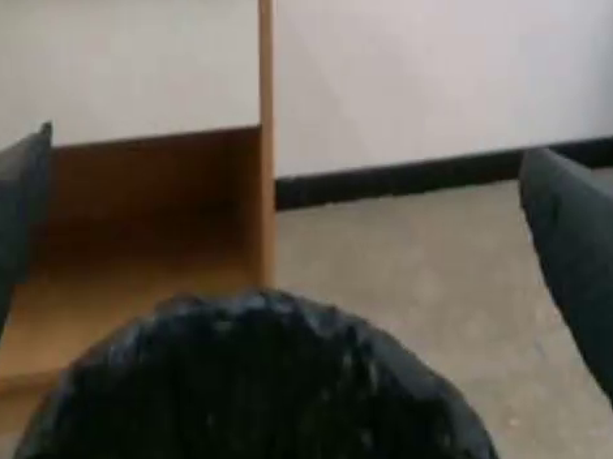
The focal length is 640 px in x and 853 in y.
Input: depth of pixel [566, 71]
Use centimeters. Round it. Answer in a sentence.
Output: Measured from the camera, pixel [566, 71] is 124 centimeters away.
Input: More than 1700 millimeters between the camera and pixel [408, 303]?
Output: no
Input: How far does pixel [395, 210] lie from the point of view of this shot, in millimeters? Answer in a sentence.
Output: The camera is separated from pixel [395, 210] by 1183 millimeters.
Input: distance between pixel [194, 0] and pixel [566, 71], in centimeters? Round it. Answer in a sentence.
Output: Going straight from pixel [194, 0] to pixel [566, 71] covers 86 centimeters.
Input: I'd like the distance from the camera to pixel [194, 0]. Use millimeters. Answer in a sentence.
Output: Pixel [194, 0] lies at roughly 623 millimeters from the camera.
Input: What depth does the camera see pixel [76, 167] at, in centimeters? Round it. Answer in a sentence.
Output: Pixel [76, 167] sits 95 centimeters from the camera.
